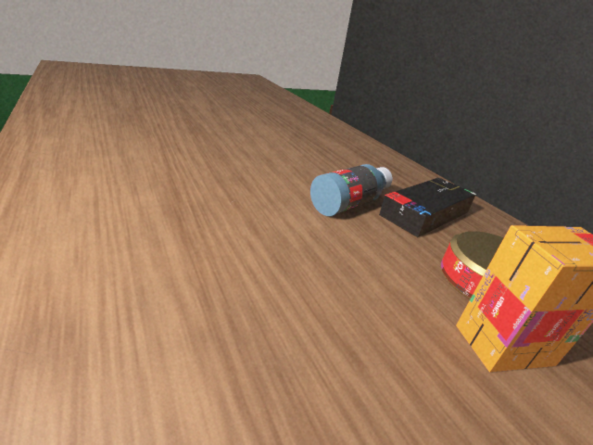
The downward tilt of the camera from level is 31°.
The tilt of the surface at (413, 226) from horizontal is 90°.
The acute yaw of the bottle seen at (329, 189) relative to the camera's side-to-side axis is 42°.
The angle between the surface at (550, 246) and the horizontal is 0°.
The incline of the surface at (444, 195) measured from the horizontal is 0°.
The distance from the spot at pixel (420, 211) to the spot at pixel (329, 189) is 4 inches.
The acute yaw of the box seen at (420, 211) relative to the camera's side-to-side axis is 40°.
